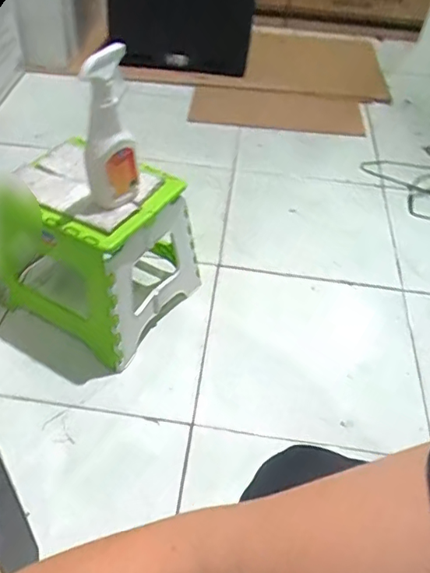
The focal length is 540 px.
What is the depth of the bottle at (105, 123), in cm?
81.6
